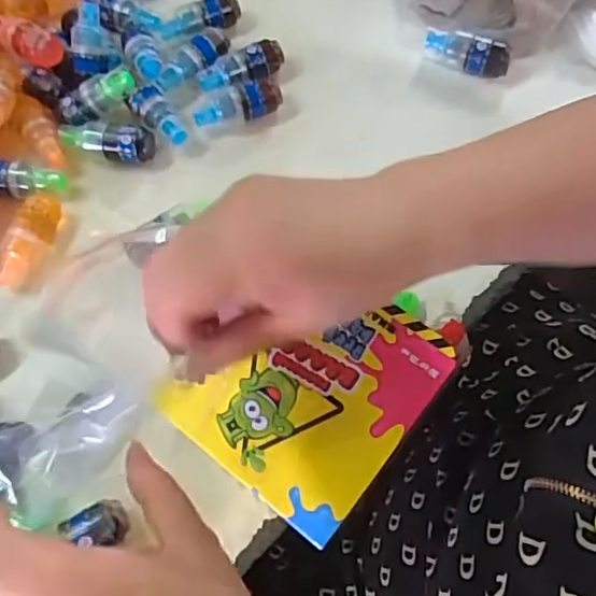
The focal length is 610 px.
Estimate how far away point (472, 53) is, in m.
0.53
